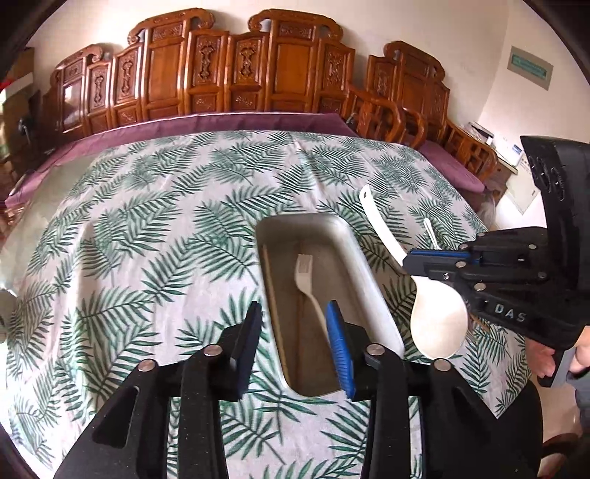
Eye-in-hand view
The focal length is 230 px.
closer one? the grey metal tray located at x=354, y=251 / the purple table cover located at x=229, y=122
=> grey metal tray
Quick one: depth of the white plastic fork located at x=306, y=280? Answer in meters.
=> 0.280
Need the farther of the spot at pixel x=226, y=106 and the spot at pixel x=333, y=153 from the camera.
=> spot at pixel x=226, y=106
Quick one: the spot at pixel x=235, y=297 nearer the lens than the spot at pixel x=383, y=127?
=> yes
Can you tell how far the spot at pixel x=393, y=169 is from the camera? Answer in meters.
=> 0.553
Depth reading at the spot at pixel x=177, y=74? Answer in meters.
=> 0.811
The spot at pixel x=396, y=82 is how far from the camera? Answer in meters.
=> 1.027
